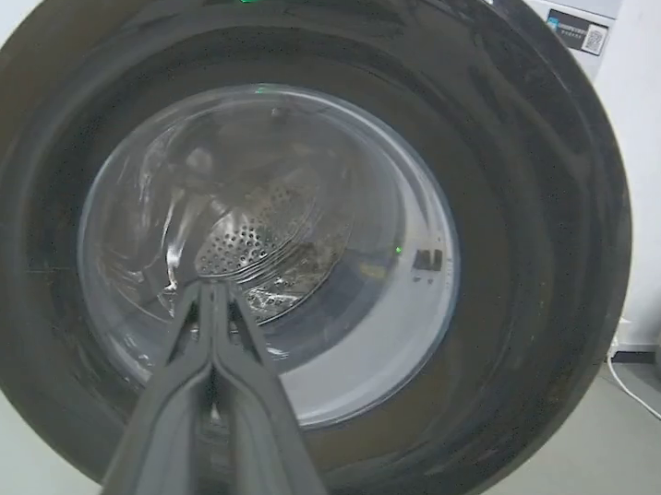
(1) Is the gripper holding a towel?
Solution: No, it isn't.
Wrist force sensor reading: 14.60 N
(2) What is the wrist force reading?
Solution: 14.60 N
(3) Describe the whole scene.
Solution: A round washing machine door with a wide dark rim and a clear glass centre fills most of the view, and a perforated metal drum is visible through the glass. A dark two-fingered gripper reaches in from the bottom. Pale surfaces surround the door, with a label at the top right and a white cable at the right edge.
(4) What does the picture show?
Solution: A dark gripper points at the round glass door of a washing machine, with a perforated metal drum seen through the glass.
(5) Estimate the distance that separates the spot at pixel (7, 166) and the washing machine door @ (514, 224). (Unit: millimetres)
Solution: 378
